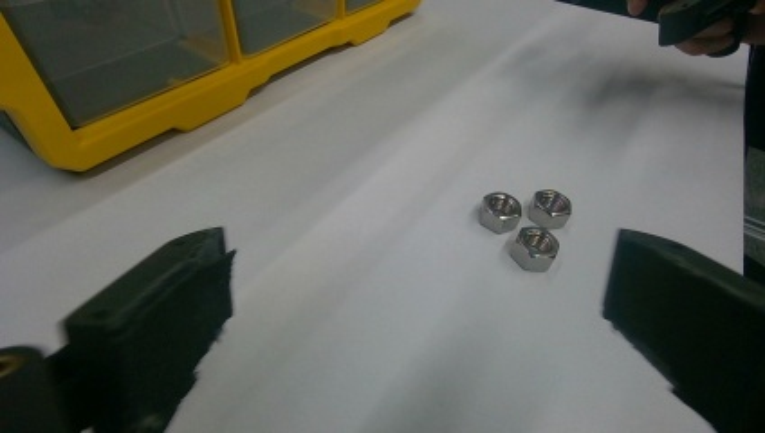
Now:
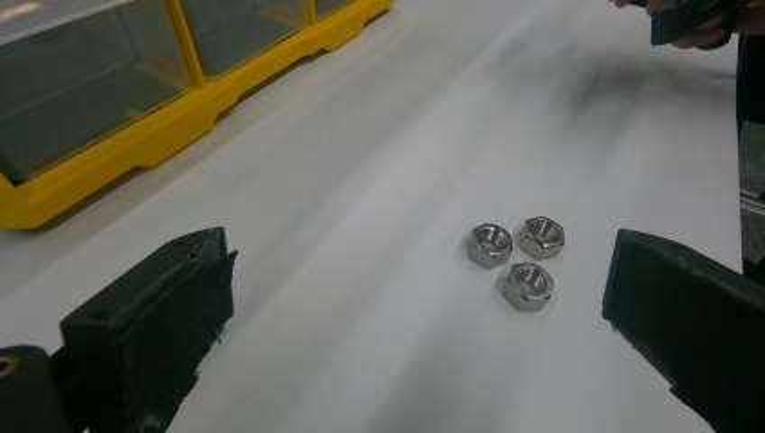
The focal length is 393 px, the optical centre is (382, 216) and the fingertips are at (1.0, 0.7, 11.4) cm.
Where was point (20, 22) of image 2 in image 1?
out of view
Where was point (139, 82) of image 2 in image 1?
[181, 55]
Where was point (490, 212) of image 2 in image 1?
[502, 184]
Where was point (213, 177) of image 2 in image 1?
[244, 143]
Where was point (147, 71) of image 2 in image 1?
[189, 47]
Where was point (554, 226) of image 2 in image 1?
[562, 199]
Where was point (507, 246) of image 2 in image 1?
[517, 212]
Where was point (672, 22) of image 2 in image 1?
[677, 25]
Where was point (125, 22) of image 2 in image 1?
[174, 5]
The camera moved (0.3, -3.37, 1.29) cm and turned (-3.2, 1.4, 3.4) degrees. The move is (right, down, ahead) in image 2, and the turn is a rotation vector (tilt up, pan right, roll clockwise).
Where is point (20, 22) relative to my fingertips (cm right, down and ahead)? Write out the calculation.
Match in image 1: out of view, so can't triangulate
Estimated depth ≈ 16.8 cm
Right of the camera ≈ -15.6 cm
Down from the camera ≈ -8.4 cm
From the fingertips = (right, down, depth) - fingertips = (-15.6, -8.4, 16.8) - (1.0, 0.7, 11.4) = (-16.6, -9.1, 5.4) cm
If I closed now, would that point be between the fingertips? no
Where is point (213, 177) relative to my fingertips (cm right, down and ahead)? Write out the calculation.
Match in image 1: (244, 143)
Lens distortion: small
Corrected for the turn = (244, 143) rotated by (3.2, -1.4, -3.4) degrees = (227, 128)
Shift in y = 128 - 177 = -49 px
Pixels from centre = 128 - 216 = -88 px
Depth = (focal length · move down - pixels from centre · move ahead) / shift = (393 · (-3.37) - (-88) · 1.29) / (-49) = (-1324.41 - (-113.52)) / (-49) = -1210.89 / (-49) = 24.7 cm
Right of the camera = (x - centre x) · depth / focal length = (213 - 382) · 24.7 / 393 = -10.6 cm
Down from the camera = (y - centre y) · depth / focal length = (177 - 216) · 24.7 / 393 = -2.5 cm
From the fingertips = (right, down, depth) - fingertips = (-10.6, -2.5, 24.7) - (1.0, 0.7, 11.4) = (-11.6, -3.2, 13.3) cm
If I closed now, would that point be between the fingertips? no
